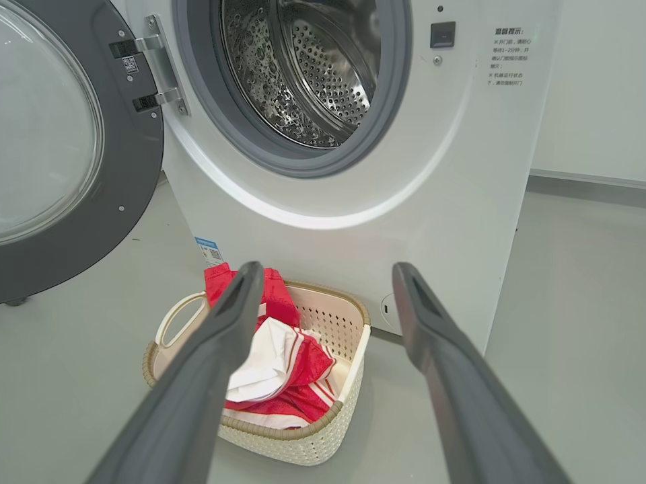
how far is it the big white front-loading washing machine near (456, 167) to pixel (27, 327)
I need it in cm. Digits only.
106.7

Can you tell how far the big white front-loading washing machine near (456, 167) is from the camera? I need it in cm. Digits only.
38.4

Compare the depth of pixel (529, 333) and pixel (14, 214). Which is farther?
pixel (529, 333)

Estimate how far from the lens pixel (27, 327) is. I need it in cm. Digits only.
80.7

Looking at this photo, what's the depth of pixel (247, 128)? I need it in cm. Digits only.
52.9

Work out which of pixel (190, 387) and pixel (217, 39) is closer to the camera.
pixel (190, 387)

